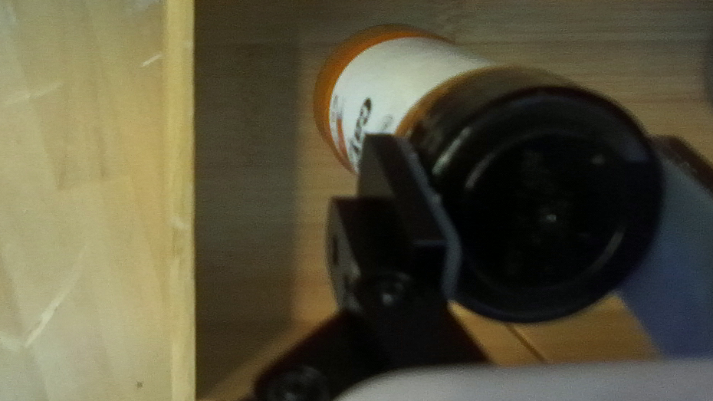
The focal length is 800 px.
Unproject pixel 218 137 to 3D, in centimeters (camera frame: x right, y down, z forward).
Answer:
(-5.2, -2.3, 29.6)

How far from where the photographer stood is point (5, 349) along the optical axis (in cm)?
30.6

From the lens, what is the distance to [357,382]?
0.115m

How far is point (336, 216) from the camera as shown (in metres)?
0.159

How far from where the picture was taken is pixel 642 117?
33.9 centimetres

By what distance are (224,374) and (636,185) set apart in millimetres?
166

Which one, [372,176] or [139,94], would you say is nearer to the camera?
[372,176]

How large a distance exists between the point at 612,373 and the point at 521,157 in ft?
0.184

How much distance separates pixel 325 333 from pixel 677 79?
255 millimetres

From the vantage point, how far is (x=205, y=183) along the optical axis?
0.300 meters

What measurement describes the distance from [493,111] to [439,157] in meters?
0.012

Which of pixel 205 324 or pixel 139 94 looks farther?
pixel 205 324

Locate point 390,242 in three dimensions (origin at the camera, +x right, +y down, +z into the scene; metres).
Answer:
(0.005, 0.007, 0.146)

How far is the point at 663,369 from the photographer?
10.1 cm

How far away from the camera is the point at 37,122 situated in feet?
0.931

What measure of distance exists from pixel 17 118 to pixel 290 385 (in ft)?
0.694

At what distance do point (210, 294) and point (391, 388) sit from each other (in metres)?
0.225

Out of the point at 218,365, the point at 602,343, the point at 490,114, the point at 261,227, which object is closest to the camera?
the point at 490,114

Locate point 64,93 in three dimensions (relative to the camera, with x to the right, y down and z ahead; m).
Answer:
(-0.107, -0.040, 0.284)

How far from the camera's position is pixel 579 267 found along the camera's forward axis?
0.157m

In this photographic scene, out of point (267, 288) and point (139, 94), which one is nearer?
point (139, 94)

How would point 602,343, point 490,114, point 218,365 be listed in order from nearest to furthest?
point 490,114 < point 218,365 < point 602,343

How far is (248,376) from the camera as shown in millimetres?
281
